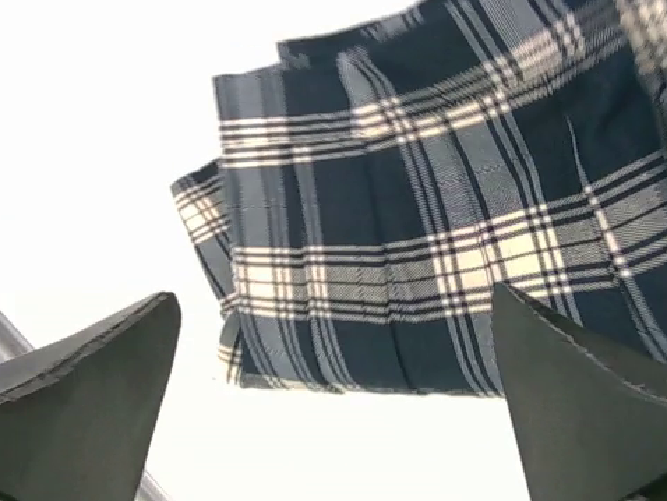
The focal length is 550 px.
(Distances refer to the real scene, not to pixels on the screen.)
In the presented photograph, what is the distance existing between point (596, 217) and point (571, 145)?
0.033 meters

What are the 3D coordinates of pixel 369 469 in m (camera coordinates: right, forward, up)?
(0.024, 0.369, -0.145)

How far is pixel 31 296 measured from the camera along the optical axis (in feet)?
2.027

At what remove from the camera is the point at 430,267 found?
0.278 m

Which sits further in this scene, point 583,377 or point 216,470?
point 216,470

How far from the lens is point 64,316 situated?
57.7cm

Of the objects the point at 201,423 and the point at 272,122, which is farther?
the point at 201,423

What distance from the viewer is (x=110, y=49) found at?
0.498 m

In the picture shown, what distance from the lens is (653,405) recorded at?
0.070 metres

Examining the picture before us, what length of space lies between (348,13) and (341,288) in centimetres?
17.7

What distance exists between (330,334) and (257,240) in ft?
0.234

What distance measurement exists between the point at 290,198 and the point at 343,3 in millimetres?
135

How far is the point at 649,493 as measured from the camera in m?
0.070

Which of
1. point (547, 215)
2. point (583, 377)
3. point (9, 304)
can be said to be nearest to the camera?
point (583, 377)

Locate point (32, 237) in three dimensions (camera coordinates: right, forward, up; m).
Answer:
(-0.326, 0.606, 0.014)

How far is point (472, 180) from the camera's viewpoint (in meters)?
0.262

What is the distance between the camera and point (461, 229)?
26.7 centimetres

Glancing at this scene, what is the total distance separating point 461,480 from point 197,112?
32.6 cm

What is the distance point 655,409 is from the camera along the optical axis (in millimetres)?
69

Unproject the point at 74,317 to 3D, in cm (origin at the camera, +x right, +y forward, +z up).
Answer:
(-26.1, 56.6, -6.7)

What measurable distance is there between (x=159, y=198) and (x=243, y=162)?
16.4 cm

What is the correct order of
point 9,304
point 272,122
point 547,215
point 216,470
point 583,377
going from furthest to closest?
1. point 9,304
2. point 216,470
3. point 272,122
4. point 547,215
5. point 583,377

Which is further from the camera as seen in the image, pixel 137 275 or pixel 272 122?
pixel 137 275
